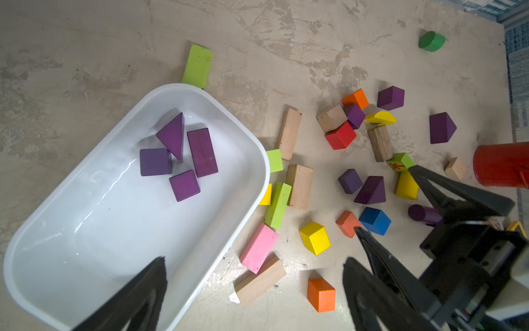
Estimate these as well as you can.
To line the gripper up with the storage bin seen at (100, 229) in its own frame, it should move 18.7 centimeters left and 8.2 centimeters down.
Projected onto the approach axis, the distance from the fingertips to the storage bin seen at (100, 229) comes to 10.1 centimeters.
